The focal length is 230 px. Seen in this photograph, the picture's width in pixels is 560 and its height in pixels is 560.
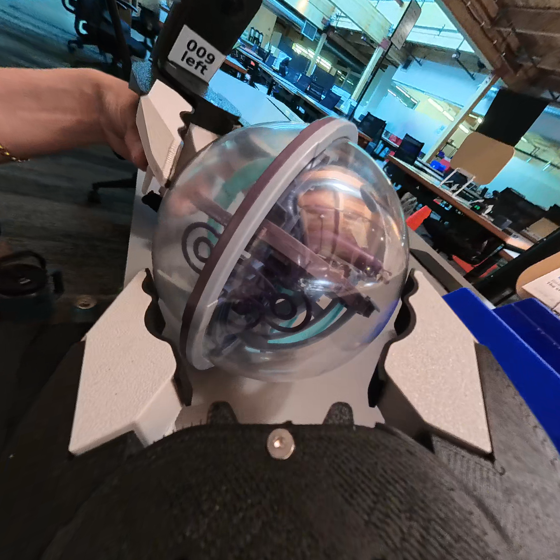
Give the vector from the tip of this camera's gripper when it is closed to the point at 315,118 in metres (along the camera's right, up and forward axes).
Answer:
(0.515, 2.334, 3.259)

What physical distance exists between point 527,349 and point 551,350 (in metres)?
0.207

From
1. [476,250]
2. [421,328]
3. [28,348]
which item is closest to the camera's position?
[421,328]

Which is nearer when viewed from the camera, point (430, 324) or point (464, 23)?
point (430, 324)

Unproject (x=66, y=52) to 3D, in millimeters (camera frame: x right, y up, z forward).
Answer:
(-2392, 2542, 2630)

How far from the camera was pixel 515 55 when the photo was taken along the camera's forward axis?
4833 mm

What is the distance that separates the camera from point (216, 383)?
0.172 meters

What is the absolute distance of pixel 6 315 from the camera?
61.5 centimetres

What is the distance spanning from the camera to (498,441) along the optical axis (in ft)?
0.177

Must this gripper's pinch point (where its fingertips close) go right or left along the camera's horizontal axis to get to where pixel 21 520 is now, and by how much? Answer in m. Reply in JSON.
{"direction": "left", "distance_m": 0.047}

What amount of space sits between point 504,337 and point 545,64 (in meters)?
7.946

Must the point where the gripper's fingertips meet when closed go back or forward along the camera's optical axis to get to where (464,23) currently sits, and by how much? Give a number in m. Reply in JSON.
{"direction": "forward", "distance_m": 4.185}

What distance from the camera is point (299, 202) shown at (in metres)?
0.088

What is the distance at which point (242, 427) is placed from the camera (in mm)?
52

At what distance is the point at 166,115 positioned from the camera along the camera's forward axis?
133 millimetres

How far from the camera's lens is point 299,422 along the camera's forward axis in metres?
0.184

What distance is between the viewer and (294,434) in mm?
51

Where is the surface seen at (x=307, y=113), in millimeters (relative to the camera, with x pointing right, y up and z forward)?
(416, 2539, 3586)

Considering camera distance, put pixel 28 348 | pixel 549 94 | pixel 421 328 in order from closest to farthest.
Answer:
1. pixel 421 328
2. pixel 28 348
3. pixel 549 94

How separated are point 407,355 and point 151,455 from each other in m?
0.072

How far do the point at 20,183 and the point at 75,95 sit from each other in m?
1.491

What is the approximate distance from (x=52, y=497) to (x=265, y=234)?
0.080 meters

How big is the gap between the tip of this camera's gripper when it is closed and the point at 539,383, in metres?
0.242

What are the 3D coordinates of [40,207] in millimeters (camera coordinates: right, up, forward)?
(-1115, 335, 1092)

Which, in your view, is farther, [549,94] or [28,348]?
[549,94]

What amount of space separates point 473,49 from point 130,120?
296.08 inches

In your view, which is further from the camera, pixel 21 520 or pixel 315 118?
pixel 315 118
